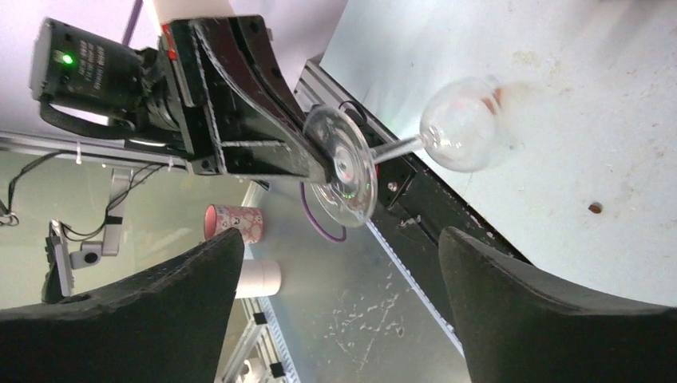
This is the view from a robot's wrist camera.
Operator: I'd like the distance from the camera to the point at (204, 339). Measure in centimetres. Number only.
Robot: 11
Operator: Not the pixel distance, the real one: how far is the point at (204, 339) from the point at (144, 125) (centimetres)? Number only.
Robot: 24
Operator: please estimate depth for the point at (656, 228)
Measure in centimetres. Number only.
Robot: 28
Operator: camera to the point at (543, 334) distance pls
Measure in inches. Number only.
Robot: 3
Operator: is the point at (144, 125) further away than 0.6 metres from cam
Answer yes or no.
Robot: No
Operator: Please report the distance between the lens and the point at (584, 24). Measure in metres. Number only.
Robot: 0.33
